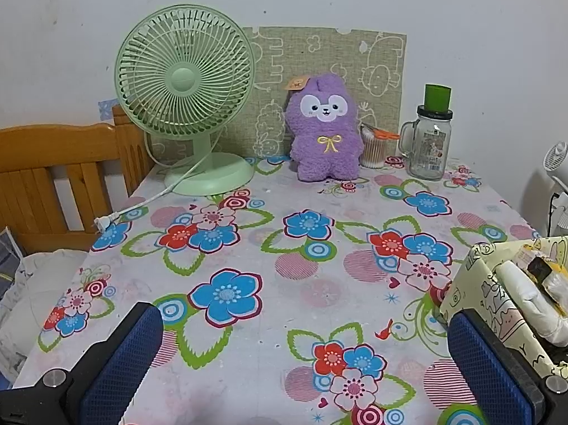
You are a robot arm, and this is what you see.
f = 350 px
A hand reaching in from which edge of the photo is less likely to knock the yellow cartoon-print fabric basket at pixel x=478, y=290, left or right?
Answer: left
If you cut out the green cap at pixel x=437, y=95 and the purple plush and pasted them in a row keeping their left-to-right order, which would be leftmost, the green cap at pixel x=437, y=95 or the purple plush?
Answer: the purple plush
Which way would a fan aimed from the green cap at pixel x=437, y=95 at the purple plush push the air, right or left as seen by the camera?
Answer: left
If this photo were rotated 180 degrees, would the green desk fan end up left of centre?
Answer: no
